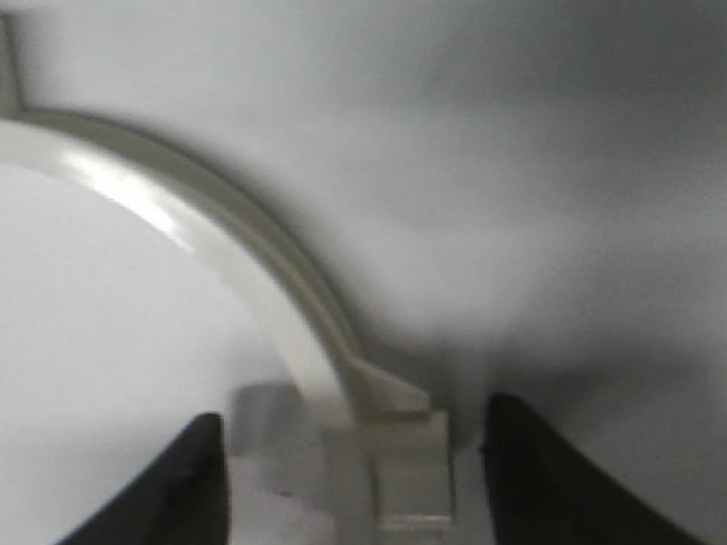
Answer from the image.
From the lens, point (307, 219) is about 0.120m away.
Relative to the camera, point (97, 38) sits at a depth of 0.116m.
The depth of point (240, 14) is 0.113m.
